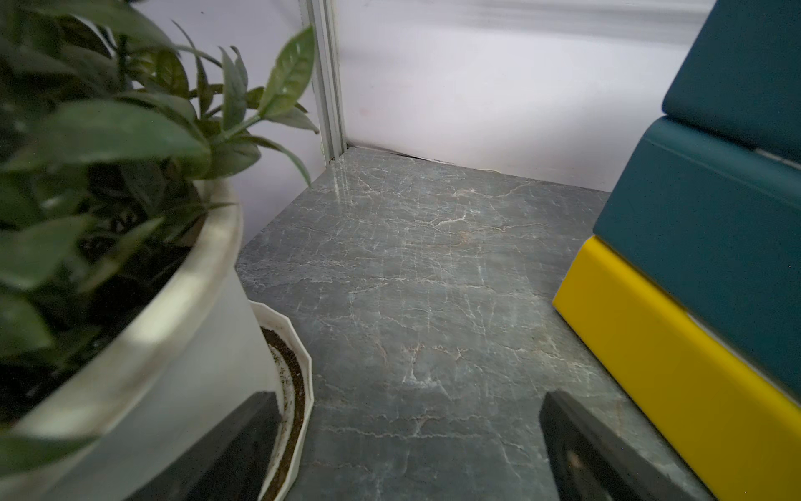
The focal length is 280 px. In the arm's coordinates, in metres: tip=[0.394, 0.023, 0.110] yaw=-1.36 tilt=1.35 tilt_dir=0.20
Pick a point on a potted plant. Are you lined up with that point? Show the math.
Potted plant: pixel (121, 147)
Spot straight below the gripper: (399, 486)
Error right in the image: about -0.046 m
Error up in the image: about 0.002 m
Image right, in the arm's axes = (cos(yaw), sin(yaw)) = (cos(-1.36), sin(-1.36)) = (0.209, -0.978)
Image up, in the arm's axes = (-sin(yaw), cos(yaw)) = (0.978, 0.209)
Move = error right * image right + error up * image up = -0.046 * (0.209, -0.978) + 0.002 * (0.978, 0.209) = (-0.008, 0.045) m
Target = tip + move = (0.394, 0.023) + (-0.008, 0.045) = (0.386, 0.068) m
Length of the move = sqrt((-0.008)^2 + 0.045^2) = 0.046 m
Lined up (within 0.02 m)? 0.046 >= 0.02, so no
